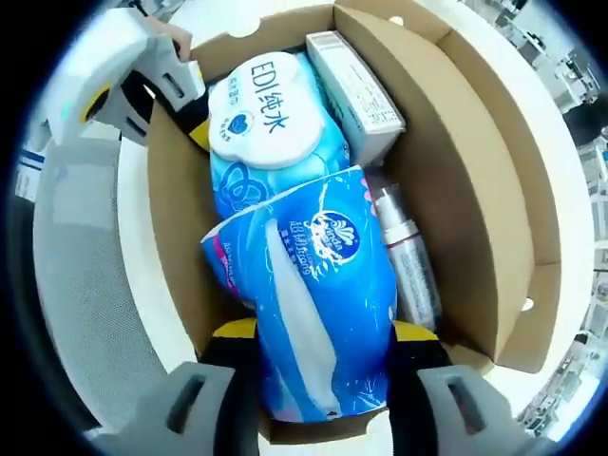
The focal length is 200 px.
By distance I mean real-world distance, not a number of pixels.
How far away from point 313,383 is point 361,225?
0.231 ft

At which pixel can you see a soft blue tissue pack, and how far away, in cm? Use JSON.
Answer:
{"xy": [313, 285], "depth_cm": 7.5}

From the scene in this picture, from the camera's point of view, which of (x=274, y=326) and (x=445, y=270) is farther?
(x=445, y=270)

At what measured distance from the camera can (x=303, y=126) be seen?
10.2cm

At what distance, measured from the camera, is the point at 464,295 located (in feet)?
0.316

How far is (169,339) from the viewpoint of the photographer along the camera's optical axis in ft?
0.519

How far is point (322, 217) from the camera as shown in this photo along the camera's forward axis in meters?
0.079

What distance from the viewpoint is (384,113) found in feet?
0.321

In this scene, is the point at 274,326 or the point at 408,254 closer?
the point at 274,326

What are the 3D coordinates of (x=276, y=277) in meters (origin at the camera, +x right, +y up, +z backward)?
(-0.017, -0.018, -0.076)

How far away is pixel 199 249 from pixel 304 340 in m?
0.088

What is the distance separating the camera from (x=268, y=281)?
3.00 inches

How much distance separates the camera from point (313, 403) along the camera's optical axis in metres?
0.065

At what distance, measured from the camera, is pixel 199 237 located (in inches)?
4.56

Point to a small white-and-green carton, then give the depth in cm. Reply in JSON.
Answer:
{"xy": [355, 91], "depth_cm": 9.9}

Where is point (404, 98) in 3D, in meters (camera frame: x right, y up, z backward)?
(0.048, 0.077, -0.089)

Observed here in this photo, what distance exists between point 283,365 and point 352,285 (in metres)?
0.046

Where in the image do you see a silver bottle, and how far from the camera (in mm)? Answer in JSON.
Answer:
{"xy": [409, 257], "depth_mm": 128}

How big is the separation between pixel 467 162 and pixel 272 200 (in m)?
0.094

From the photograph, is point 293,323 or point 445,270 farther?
point 445,270
